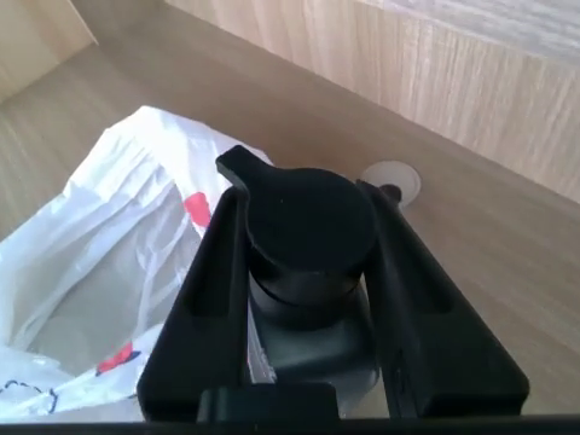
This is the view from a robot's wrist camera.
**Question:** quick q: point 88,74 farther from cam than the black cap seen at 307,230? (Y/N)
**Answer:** Y

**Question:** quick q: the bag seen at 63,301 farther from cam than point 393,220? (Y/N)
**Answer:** Y

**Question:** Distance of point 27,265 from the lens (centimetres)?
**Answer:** approximately 39.4 centimetres

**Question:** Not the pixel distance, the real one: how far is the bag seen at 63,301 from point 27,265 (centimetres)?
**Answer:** approximately 6.3 centimetres

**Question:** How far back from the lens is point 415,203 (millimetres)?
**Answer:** approximately 378 millimetres

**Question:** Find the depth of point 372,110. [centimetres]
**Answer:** approximately 43.9 centimetres

